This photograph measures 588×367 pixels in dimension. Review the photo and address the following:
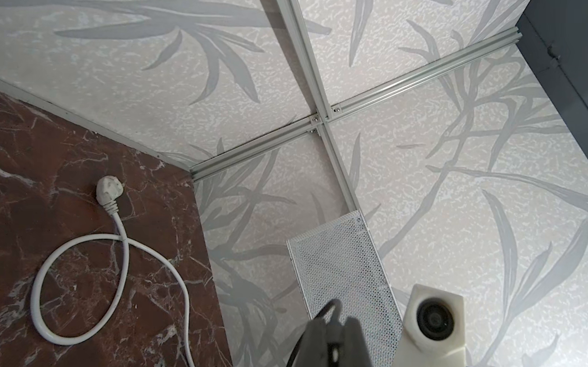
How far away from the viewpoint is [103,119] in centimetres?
60.5

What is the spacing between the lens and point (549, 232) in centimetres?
64.9

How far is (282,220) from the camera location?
32.43 inches

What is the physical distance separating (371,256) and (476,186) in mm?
312

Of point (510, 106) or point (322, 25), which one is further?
point (510, 106)

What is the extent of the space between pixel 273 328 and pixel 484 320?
49.5cm

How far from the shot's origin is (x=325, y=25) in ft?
1.779

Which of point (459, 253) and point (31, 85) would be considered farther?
point (459, 253)

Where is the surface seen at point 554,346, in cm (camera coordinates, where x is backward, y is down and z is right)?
(-61.0, 33.5, 56.8)

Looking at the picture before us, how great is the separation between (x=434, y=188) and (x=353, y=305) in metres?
0.335

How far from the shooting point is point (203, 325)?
65.9 cm

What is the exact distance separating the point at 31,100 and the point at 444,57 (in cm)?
85.6

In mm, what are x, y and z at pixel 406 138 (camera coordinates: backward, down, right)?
(-780, -114, 307)

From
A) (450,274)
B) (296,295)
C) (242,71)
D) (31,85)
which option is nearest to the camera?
(31,85)

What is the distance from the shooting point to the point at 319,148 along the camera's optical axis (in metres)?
0.834

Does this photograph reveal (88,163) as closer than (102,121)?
Yes

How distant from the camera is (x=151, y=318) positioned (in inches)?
21.10

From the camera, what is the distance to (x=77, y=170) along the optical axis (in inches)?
19.78

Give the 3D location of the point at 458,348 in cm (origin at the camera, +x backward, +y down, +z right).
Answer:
(-16.5, 8.6, 9.3)

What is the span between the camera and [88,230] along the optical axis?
485 millimetres

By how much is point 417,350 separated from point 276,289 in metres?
0.648

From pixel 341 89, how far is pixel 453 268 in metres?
0.495

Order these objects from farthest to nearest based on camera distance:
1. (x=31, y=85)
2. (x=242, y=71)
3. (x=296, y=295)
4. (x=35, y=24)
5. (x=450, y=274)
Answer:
(x=296, y=295), (x=450, y=274), (x=242, y=71), (x=31, y=85), (x=35, y=24)
